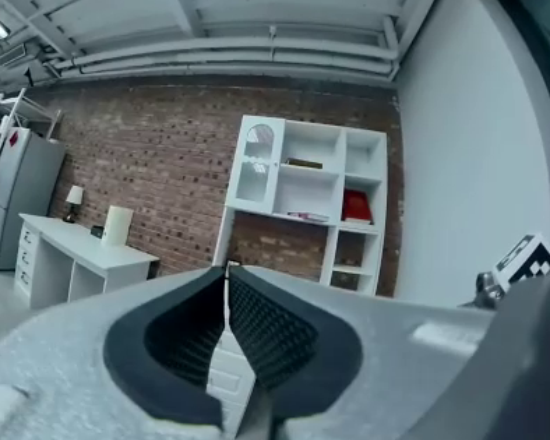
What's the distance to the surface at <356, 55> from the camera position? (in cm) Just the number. 142.3
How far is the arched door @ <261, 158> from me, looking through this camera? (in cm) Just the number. 132.8
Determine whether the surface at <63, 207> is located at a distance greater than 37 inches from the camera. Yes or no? yes
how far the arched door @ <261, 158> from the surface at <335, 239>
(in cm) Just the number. 68.3
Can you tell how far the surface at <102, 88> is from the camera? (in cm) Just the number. 167.6
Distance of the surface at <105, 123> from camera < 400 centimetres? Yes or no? yes
